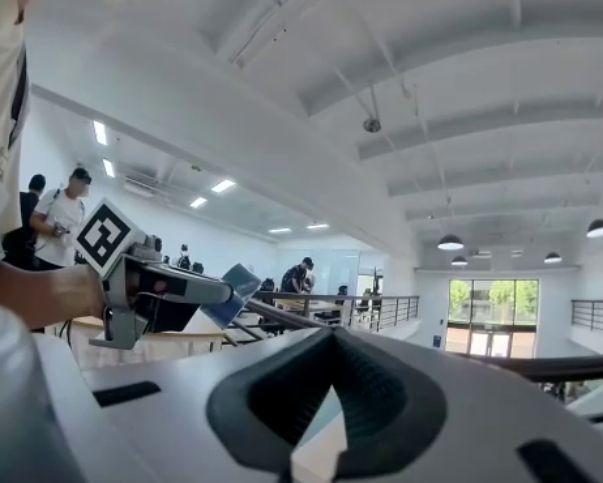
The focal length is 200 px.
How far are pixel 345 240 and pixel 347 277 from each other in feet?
3.389

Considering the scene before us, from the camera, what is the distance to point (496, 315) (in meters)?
4.482

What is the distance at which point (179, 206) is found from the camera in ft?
19.859

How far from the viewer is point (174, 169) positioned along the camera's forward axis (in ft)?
16.049

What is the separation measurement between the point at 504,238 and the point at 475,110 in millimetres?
4568

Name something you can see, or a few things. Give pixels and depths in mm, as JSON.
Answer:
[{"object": "roll", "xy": [244, 283], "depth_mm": 261}]

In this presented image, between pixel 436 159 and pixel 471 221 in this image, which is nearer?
pixel 436 159

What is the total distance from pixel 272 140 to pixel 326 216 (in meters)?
1.435

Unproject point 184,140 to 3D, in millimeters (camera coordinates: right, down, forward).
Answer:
(-1175, -972, 1708)

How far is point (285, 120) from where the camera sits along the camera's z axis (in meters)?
2.548

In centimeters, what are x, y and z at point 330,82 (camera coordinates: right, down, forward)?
(32.8, -209.9, 215.0)

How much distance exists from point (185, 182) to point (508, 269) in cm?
1015.3

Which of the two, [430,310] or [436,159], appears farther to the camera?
[430,310]

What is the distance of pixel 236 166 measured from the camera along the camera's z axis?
2122mm

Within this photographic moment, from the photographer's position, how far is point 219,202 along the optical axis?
6.298m

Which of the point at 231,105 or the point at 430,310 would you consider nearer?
the point at 231,105

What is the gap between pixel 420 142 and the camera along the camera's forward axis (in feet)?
8.843

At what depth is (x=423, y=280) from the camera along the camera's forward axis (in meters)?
6.420
